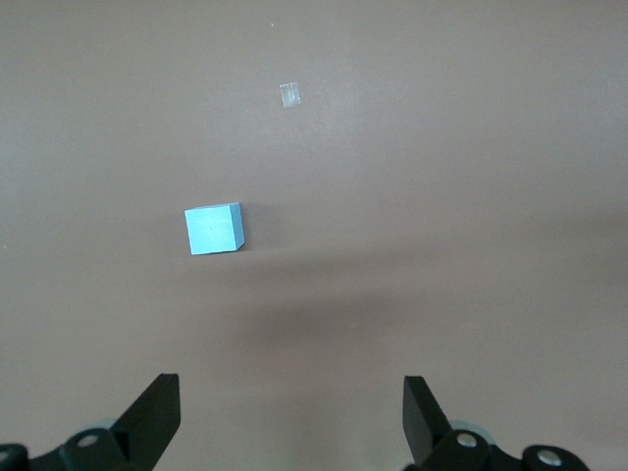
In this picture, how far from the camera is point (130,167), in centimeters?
53.5
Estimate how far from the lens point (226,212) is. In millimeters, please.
496
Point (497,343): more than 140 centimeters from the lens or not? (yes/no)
No.
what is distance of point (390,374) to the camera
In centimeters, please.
59.6
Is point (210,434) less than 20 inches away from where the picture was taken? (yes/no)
No.
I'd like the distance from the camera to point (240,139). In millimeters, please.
528
